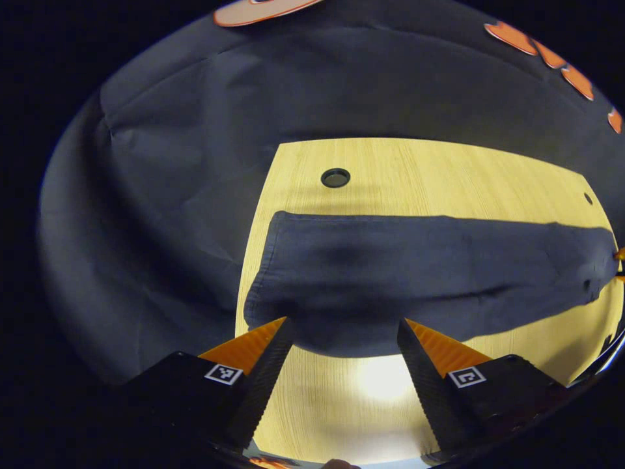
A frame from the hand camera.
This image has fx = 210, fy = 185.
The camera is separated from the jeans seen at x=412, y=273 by 24 centimeters.
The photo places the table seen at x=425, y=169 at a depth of 34 centimeters.
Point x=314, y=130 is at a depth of 38 centimeters.
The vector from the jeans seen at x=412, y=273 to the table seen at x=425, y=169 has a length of 24 centimeters.
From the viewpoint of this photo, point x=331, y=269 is 26 centimeters away.
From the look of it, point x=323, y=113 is 33 centimeters from the camera.
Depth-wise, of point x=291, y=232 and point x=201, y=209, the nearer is point x=291, y=232.
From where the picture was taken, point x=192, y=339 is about 50 centimeters away.
